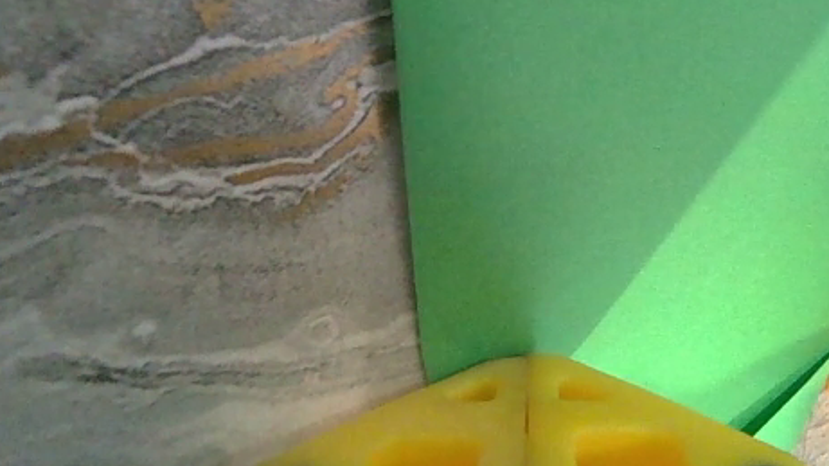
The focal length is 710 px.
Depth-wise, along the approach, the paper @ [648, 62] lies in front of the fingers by 1.3 cm.
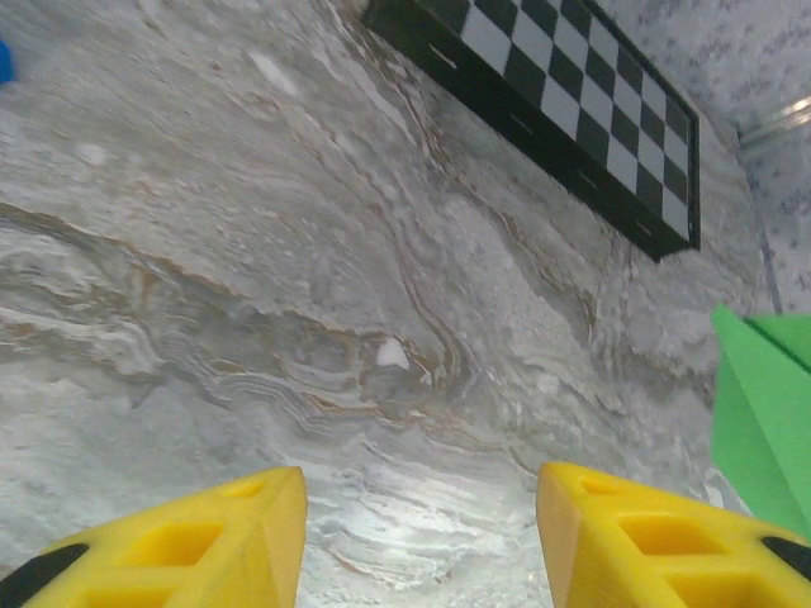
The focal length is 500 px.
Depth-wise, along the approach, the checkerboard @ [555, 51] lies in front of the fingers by 38.6 cm.
